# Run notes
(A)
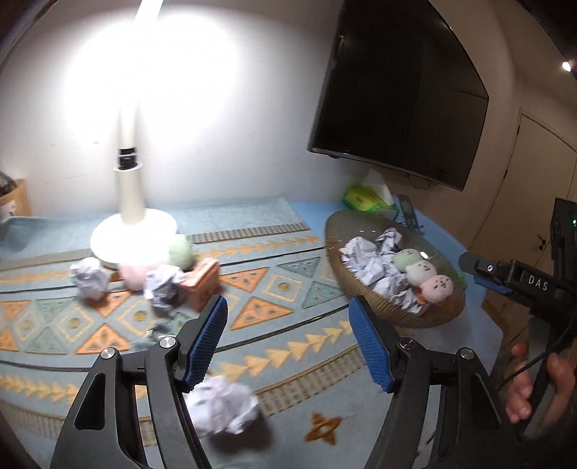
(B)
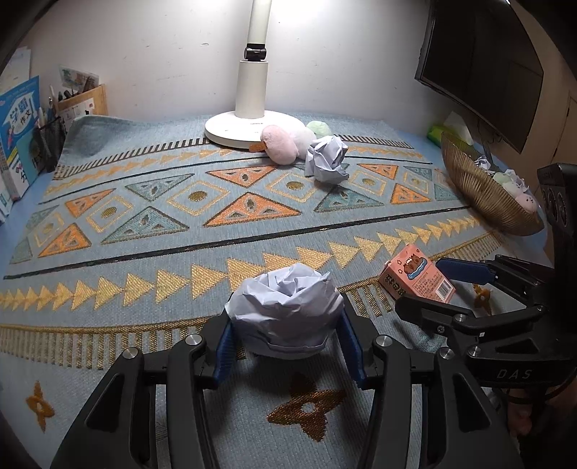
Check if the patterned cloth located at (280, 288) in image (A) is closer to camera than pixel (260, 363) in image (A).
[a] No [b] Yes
a
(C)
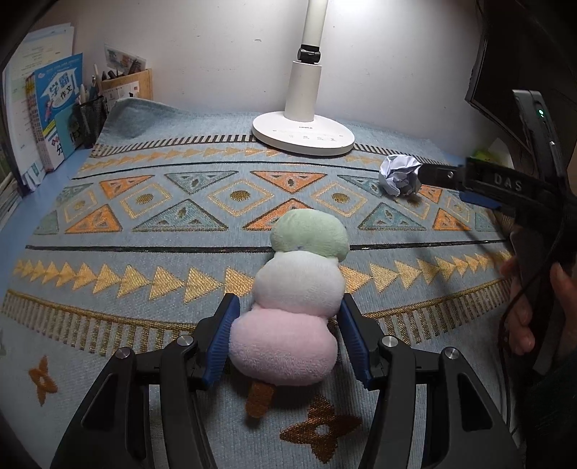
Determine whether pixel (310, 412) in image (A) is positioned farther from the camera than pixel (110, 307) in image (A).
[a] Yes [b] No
b
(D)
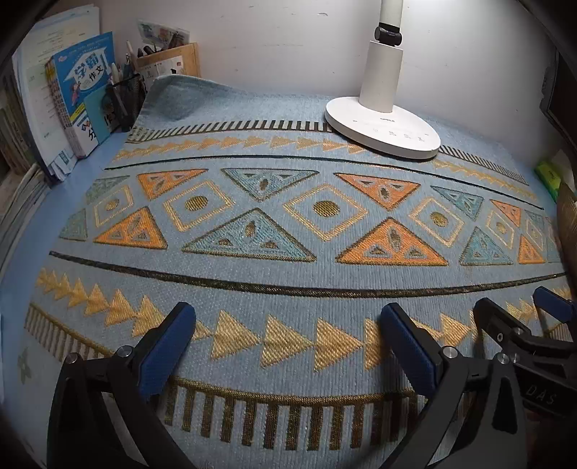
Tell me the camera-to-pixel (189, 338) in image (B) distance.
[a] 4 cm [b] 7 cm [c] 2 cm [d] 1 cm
b
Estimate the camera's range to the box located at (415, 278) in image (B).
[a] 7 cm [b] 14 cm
b
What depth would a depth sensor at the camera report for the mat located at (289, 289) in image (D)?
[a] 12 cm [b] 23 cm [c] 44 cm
a
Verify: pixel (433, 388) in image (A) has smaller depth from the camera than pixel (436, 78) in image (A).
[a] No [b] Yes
b
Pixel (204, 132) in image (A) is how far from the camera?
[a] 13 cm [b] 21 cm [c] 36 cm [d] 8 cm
c
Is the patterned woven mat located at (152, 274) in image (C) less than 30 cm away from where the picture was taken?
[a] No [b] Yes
b
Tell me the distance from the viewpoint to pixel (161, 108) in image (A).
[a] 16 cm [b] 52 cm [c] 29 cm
c
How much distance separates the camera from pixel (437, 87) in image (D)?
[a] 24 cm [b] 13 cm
a
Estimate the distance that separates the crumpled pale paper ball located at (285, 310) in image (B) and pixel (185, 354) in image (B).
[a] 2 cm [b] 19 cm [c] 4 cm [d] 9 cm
c
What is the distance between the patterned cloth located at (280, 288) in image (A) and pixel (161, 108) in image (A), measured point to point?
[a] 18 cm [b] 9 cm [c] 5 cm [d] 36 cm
d
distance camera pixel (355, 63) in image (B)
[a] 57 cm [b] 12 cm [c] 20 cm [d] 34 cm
d
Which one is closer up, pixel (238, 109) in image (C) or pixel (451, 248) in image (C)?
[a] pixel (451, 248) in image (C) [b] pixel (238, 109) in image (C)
a
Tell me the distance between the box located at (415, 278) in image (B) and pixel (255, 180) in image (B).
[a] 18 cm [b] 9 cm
a
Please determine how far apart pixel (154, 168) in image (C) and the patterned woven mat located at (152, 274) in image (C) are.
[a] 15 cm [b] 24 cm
a
